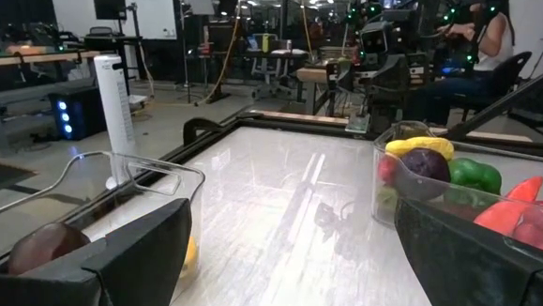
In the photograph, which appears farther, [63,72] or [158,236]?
[63,72]

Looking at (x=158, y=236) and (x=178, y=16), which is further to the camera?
(x=178, y=16)

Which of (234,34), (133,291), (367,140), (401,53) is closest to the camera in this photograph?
(133,291)

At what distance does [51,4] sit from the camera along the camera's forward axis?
4146mm

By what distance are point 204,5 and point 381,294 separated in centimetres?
475.6

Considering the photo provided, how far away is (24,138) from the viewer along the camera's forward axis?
3.079m

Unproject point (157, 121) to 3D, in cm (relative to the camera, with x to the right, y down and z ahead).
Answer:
(-146.1, -39.9, 385.3)

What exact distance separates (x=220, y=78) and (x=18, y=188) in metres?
2.977

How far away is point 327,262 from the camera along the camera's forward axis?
0.344 meters

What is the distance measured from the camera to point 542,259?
0.207 ft

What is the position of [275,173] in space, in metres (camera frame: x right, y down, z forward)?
(0.007, 0.037, 0.561)

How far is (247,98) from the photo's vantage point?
16.617ft

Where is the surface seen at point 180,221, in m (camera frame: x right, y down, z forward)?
(-0.029, 0.022, 0.094)

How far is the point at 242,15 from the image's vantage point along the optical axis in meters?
4.343

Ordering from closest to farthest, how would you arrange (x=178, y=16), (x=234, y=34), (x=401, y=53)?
1. (x=401, y=53)
2. (x=234, y=34)
3. (x=178, y=16)

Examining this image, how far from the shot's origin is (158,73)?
5035 millimetres

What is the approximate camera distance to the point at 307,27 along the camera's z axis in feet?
13.780

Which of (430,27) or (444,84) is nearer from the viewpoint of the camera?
(430,27)

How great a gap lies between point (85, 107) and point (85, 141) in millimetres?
350

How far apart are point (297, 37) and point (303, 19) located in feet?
0.786

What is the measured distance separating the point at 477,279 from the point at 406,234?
30 mm

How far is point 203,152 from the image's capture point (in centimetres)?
65.1

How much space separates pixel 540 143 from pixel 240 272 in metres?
0.726
